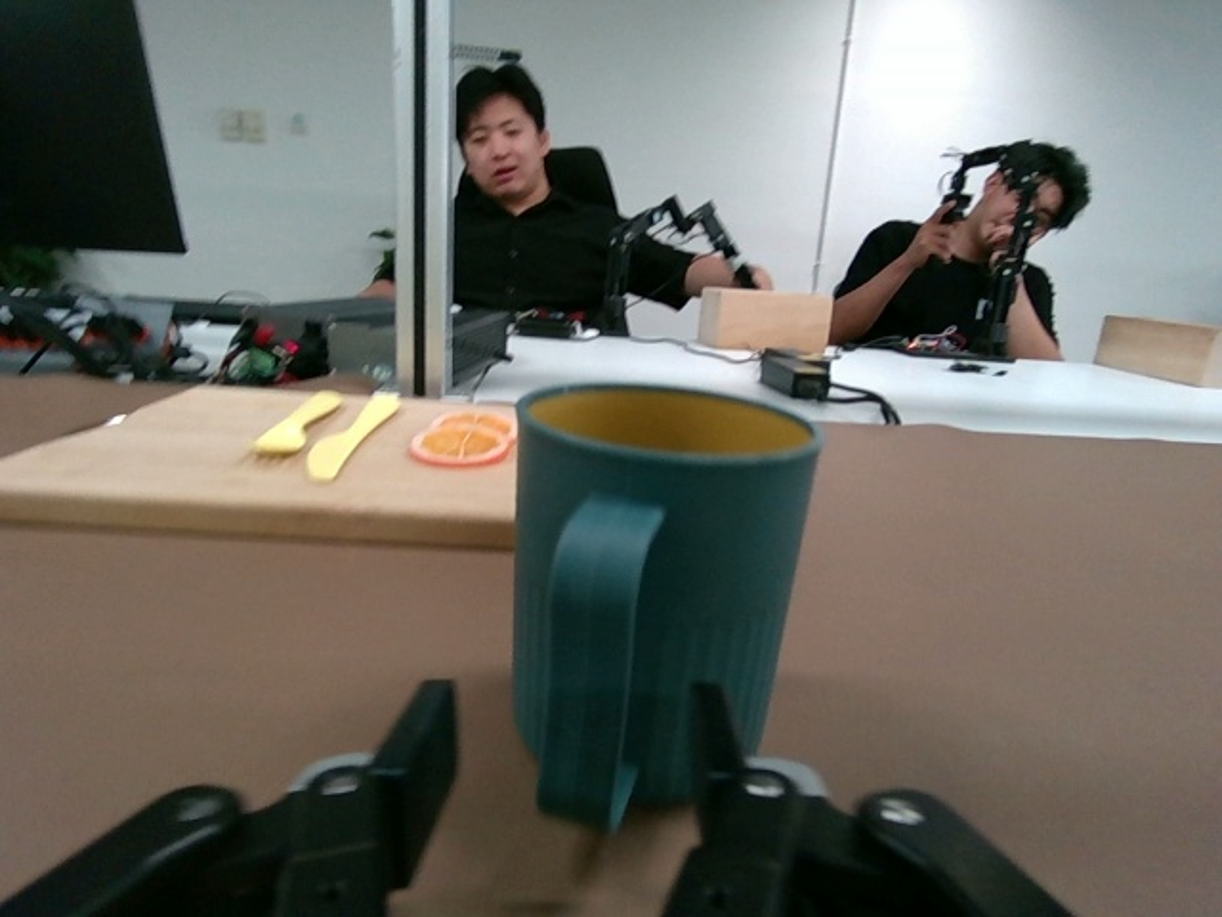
Input: How long is the cup in actual size, in cm? Roughly is fine.
Output: ~12 centimeters
Input: Pick the nearer of the cup and the cutting board.
Output: The cup
Input: How wide is the cup where the fingers would close on it, in cm? Roughly is fine.
Output: ~7 centimeters
